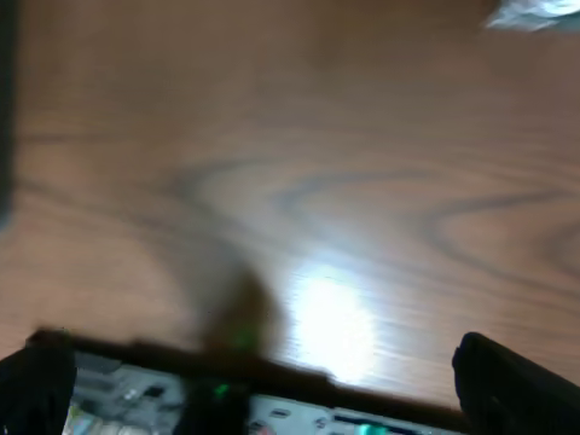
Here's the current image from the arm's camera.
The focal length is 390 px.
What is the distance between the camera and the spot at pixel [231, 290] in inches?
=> About 13.8 in from the camera.
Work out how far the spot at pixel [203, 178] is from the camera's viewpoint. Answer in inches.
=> I'd estimate 13.0 in.
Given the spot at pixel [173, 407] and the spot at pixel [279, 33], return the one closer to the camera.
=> The spot at pixel [279, 33] is nearer the lens.
